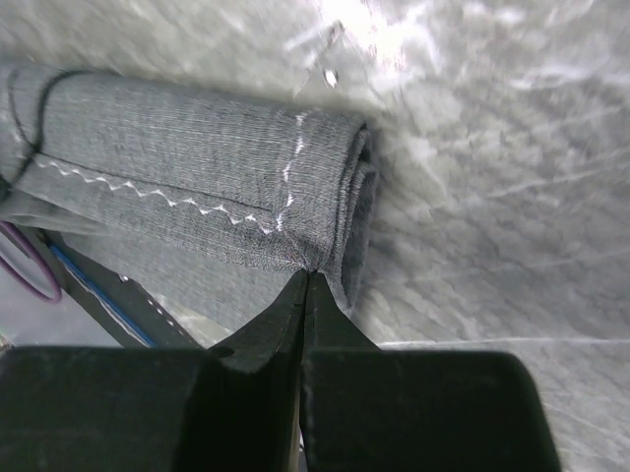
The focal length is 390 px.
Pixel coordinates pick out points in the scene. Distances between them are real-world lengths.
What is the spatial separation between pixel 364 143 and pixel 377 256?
0.198 ft

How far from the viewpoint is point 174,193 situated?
0.185 meters

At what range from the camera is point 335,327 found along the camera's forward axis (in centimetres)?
9.0

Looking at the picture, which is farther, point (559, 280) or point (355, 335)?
point (559, 280)

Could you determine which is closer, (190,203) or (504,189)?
(504,189)

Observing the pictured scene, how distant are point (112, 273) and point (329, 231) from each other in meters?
0.268

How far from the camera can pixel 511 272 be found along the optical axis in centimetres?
16.2

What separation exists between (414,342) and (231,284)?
116 mm

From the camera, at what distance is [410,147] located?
6.09 inches

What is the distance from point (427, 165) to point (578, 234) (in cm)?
6.1

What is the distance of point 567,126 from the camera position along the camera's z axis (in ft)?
0.412

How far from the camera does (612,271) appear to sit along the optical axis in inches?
5.61

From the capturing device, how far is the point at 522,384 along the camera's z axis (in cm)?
3.2

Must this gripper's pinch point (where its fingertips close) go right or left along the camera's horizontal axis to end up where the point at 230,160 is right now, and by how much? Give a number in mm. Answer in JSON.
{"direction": "left", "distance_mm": 34}

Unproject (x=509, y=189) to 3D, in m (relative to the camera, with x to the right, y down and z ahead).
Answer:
(0.070, -0.017, 0.145)

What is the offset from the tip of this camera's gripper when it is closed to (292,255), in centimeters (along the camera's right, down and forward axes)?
(-0.7, -1.0, 1.3)

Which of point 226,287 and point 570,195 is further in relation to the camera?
point 226,287

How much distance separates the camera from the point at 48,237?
0.362 meters

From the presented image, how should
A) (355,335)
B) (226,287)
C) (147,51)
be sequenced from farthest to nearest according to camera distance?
(226,287), (147,51), (355,335)

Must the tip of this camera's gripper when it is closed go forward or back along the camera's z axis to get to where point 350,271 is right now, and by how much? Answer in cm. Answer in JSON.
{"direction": "forward", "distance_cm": 3.1}

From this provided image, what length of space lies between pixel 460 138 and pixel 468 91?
0.017 m

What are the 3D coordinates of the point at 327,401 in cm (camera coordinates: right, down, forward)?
(0.0, 1.4, 3.1)

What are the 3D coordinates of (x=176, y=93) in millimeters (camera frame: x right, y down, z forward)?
(-68, -65, 179)

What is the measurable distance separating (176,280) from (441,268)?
185mm

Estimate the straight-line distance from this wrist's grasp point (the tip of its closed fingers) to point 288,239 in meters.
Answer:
0.021

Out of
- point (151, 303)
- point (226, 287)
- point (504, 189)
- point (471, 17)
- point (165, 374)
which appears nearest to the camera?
point (165, 374)

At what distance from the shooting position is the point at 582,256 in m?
0.145
